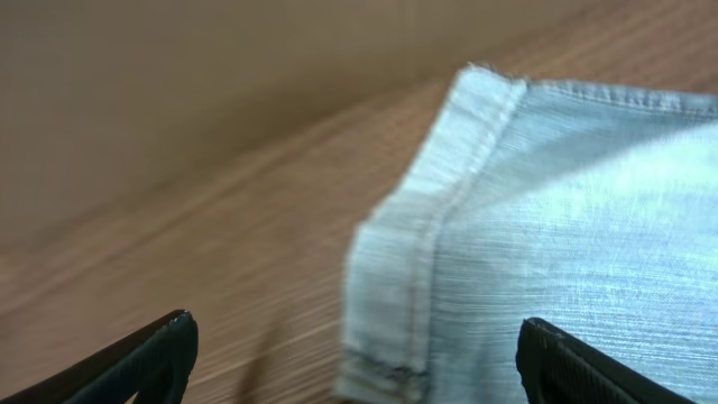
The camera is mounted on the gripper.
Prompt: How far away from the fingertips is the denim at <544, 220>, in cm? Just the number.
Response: 12

